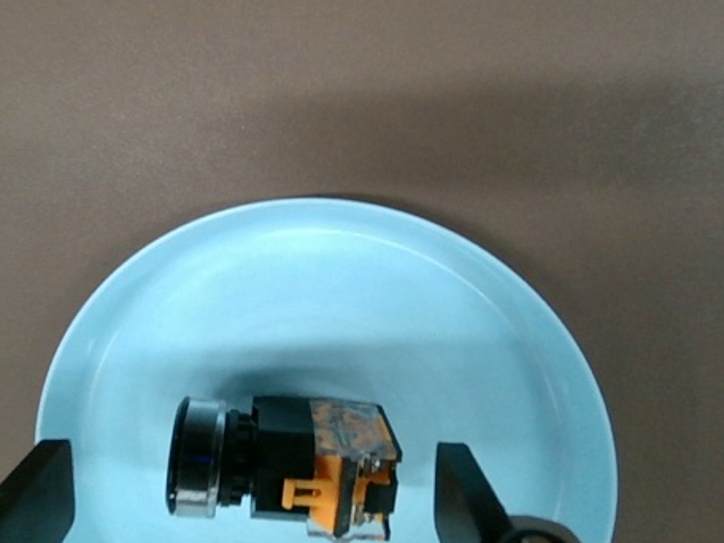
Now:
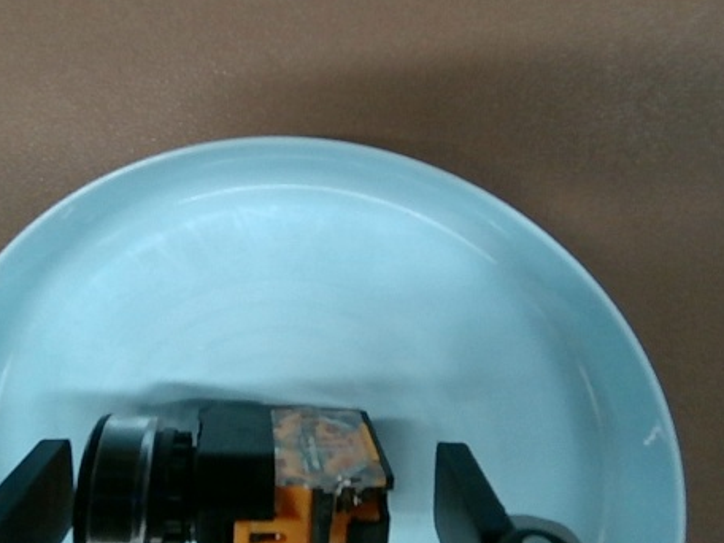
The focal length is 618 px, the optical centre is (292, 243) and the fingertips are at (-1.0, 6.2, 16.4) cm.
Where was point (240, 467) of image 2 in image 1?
[289, 440]
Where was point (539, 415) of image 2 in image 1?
[513, 412]
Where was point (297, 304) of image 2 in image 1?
[332, 318]
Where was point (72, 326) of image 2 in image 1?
[158, 327]
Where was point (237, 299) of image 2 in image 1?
[286, 313]
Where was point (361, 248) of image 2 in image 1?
[382, 279]
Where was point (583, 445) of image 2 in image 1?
[546, 437]
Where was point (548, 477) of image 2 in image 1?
[518, 459]
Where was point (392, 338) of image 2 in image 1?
[401, 346]
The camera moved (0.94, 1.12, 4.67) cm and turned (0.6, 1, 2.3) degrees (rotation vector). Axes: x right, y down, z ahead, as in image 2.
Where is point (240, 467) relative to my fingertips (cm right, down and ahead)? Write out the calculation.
Same point in image 1: (289, 440)
Lens distortion: small
With the camera's turn undone = (289, 440) rotated by (-0.6, -1, -2.3) degrees = (286, 447)
Parallax in x = 286 - 240 = 46 px
Pixels from centre = 286 - 292 = -6 px
Depth = (focal length · move right - pixels from centre · move ahead) / parallax = (618 · 0.94 - (-6) · 4.67) / 46 = (580.92 - (-28.02)) / 46 = 608.94 / 46 = 13.2 cm
Right of the camera = (x - centre x) · depth / focal length = (240 - 292) · 13.2 / 618 = -1.1 cm
Down from the camera = (y - centre y) · depth / focal length = (467 - 243) · 13.2 / 618 = 4.8 cm
From the fingertips = (right, down, depth) - fingertips = (-1.1, 4.8, 13.2) - (-1.0, 6.2, 16.4) = (-0.1, -1.4, -3.2) cm
Is that point where the fingertips would close? maybe
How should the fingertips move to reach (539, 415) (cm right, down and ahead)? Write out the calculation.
Same point in image 1: (513, 412)
Lens distortion: small
With the camera's turn undone = (513, 412) rotated by (-0.6, -1, -2.3) degrees = (508, 409)
Parallax in x = 508 - 539 = -31 px
Pixels from centre = 508 - 292 = 216 px
Depth = (focal length · move right - pixels from centre · move ahead) / parallax = (618 · 0.94 - 216 · 4.67) / (-31) = (580.92 - 1008.72) / (-31) = -427.8 / (-31) = 13.8 cm
Right of the camera = (x - centre x) · depth / focal length = (539 - 292) · 13.8 / 618 = 5.5 cm
Down from the camera = (y - centre y) · depth / focal length = (415 - 243) · 13.8 / 618 = 3.8 cm
From the fingertips = (right, down, depth) - fingertips = (5.5, 3.8, 13.8) - (-1.0, 6.2, 16.4) = (6.5, -2.4, -2.6) cm
Is that point where the fingertips would close? no
